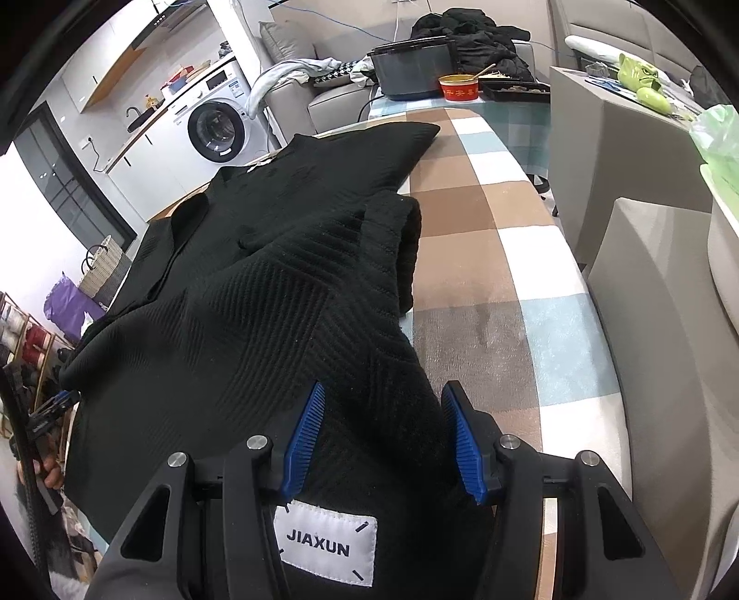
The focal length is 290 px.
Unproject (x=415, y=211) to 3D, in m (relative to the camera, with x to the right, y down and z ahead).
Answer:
(0.023, -0.069, 0.174)

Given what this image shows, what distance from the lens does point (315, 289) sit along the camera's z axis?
170 mm

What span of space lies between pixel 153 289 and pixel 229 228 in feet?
0.498

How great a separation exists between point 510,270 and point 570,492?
5.94 inches

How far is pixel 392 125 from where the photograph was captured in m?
0.328

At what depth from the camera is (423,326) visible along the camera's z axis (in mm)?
175

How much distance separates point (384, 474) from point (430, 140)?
34.7cm

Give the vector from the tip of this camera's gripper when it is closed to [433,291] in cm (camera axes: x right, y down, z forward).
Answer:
(3.4, -5.4, 5.7)

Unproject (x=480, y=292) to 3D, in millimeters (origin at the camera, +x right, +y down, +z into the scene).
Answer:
(65, -16, 176)

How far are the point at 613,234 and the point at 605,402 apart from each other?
0.338ft

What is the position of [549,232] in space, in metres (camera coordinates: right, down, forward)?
(0.132, -0.066, 0.185)

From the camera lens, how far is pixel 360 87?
1.175 metres

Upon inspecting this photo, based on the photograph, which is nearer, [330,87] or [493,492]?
[493,492]

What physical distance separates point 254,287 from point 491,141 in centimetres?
30.8

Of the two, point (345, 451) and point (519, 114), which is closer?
point (345, 451)

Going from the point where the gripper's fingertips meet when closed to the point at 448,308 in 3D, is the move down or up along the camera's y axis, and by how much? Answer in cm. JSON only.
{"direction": "up", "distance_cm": 4.2}

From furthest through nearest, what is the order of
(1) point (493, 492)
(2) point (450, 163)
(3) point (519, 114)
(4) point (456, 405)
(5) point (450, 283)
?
(3) point (519, 114), (2) point (450, 163), (5) point (450, 283), (4) point (456, 405), (1) point (493, 492)

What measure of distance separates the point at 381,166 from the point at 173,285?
11.75 inches

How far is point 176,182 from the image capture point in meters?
1.955

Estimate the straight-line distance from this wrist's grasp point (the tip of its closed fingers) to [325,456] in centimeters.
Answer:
4.7

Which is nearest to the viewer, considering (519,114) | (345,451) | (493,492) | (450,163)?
(493,492)

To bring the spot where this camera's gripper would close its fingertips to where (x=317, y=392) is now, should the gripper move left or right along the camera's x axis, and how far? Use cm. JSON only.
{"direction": "left", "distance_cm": 2.6}

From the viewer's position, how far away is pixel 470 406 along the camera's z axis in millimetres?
98

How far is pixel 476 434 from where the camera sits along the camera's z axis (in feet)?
0.271

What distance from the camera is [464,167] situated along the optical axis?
0.255 meters

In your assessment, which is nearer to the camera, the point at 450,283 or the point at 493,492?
the point at 493,492

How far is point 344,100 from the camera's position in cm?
122.7
